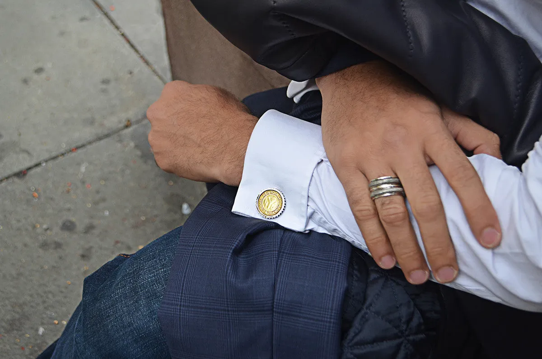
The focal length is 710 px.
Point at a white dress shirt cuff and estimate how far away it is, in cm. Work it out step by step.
Pixel: (280, 167)
Edge pixels: (273, 220), (290, 116)
Apparent span = sqrt((290 - 273)^2 + (220 - 116)^2) = 105 px
Physical span: about 7.8 cm
Depth = focal length * physical span / apparent span = 710 * 7.8 / 105 = 52.7 cm
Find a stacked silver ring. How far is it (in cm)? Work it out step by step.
Pixel: (385, 187)
Edge pixels: (369, 188), (402, 186)
Apparent span = sqrt((402 - 369)^2 + (188 - 186)^2) = 33 px
Physical span: about 2.2 cm
Depth = focal length * physical span / apparent span = 710 * 2.2 / 33 = 47.3 cm
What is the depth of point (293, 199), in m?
0.510
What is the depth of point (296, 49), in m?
0.534
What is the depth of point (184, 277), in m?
0.492
